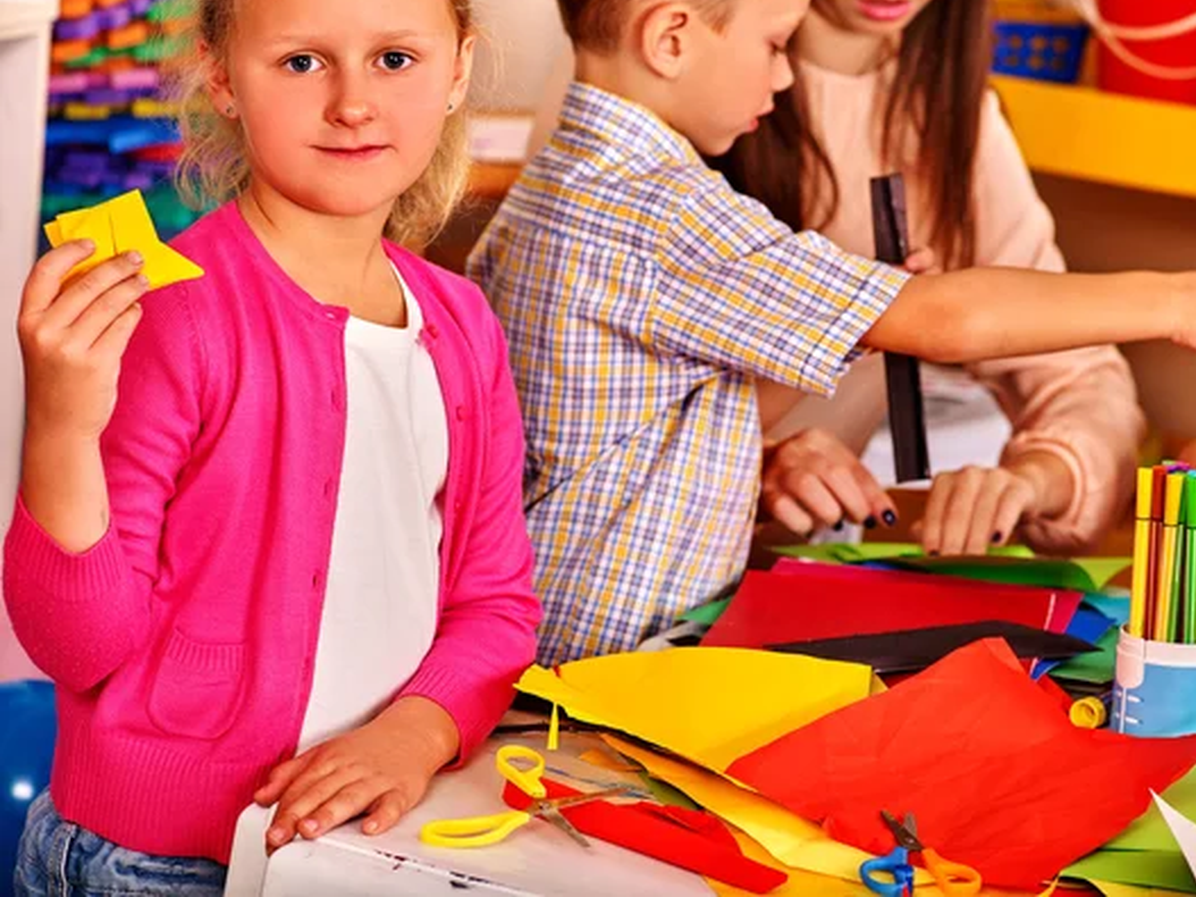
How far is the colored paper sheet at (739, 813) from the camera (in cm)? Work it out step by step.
Endpoints: (605, 742), (856, 875)
Physical size ≈ 14.7 cm
Size in pixels = √((856 - 605)² + (875 - 742)²) = 284 px
Focal length ≈ 3450 px
Depth = focal length · physical size / size in pixels = 3450 · 14.7 / 284 = 178.6 cm
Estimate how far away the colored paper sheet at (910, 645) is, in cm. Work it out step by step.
Endpoints: (765, 647), (1095, 647)
Physical size ≈ 19.3 cm
Size in pixels = 1095 - 765 = 330 px
Depth = focal length · physical size / size in pixels = 3450 · 19.3 / 330 = 201.8 cm
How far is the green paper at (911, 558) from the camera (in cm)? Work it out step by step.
Endpoints: (782, 547), (1118, 576)
Physical size ≈ 21.7 cm
Size in pixels = √((1118 - 782)² + (576 - 547)²) = 337 px
Depth = focal length · physical size / size in pixels = 3450 · 21.7 / 337 = 222.2 cm
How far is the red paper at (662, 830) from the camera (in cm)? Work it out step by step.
Endpoints: (504, 784), (787, 878)
Physical size ≈ 15.2 cm
Size in pixels = √((787 - 504)² + (878 - 784)²) = 298 px
Depth = focal length · physical size / size in pixels = 3450 · 15.2 / 298 = 176.0 cm
